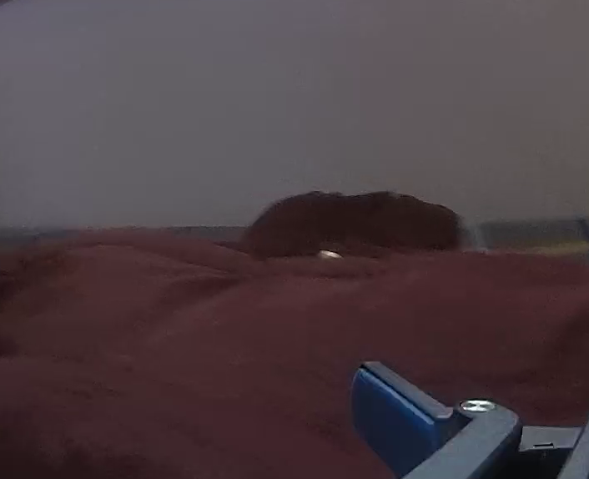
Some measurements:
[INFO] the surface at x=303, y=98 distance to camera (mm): 633
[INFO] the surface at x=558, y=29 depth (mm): 537
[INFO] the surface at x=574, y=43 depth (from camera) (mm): 537
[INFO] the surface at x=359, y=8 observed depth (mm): 583
